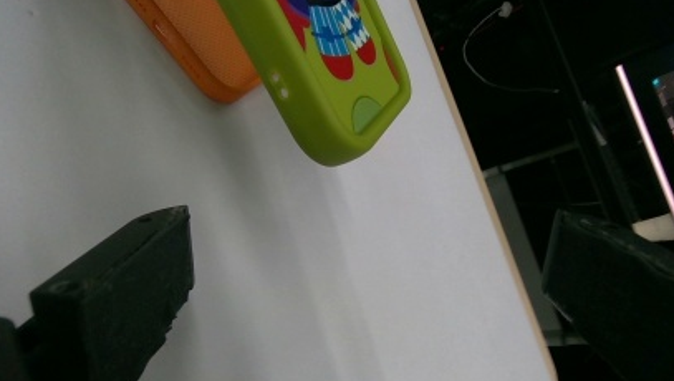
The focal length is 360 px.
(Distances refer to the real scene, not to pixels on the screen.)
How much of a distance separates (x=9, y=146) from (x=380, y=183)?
0.193m

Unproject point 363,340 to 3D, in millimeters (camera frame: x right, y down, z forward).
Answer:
(14, 80, 190)

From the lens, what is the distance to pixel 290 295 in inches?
6.40

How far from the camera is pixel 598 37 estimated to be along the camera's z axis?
1.147m

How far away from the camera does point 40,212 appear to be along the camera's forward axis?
10.2 cm

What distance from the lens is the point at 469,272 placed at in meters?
0.317

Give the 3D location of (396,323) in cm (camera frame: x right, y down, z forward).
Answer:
(3.6, 8.0, 21.6)

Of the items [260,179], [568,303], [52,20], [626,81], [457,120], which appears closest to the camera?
[568,303]

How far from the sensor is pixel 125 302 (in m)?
0.060

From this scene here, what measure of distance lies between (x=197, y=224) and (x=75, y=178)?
0.043m

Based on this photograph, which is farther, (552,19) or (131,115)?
(552,19)

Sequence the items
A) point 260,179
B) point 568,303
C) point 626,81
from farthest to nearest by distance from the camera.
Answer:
point 626,81
point 260,179
point 568,303

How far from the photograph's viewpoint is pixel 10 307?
92 millimetres

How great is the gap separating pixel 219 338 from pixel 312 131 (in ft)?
0.290

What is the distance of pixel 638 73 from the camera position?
1130mm

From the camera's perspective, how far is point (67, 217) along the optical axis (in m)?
0.107

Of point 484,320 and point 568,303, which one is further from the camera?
point 484,320

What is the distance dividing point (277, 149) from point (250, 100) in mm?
28

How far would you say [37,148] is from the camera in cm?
10.6

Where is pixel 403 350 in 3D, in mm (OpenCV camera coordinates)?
(39, 95, 214)

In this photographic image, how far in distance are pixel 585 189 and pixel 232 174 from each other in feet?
5.320

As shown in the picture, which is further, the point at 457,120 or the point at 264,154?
the point at 457,120

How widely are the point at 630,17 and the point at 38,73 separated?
1.475m
